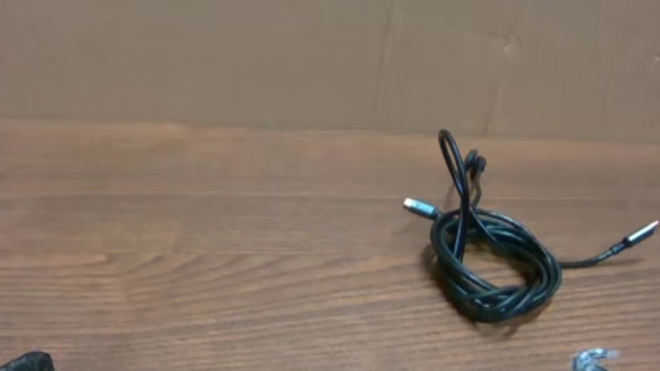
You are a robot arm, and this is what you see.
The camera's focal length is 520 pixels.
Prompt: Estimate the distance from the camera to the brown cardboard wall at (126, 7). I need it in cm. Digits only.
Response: 53.6

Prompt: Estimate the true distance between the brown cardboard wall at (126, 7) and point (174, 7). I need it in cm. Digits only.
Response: 4.8

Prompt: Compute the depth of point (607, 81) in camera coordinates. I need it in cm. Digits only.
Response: 65.2

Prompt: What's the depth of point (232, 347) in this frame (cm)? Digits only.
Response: 31.5

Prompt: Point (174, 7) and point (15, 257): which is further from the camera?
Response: point (174, 7)

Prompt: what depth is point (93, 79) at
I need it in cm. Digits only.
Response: 56.4

